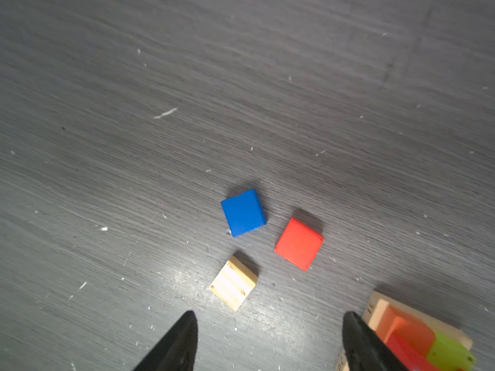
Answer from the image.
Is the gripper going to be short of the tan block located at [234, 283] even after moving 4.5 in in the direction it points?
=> no
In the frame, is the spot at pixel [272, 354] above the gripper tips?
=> no
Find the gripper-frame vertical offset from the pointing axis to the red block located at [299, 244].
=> down: 2.2 cm
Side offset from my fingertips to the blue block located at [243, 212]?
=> left: 2.2 cm
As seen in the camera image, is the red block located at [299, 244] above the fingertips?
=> yes
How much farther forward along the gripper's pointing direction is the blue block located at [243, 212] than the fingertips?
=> 9.0 cm
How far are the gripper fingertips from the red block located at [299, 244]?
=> 8.1 cm
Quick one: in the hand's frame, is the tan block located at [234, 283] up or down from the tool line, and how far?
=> down: 5.6 cm
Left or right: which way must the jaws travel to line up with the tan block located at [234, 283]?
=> left
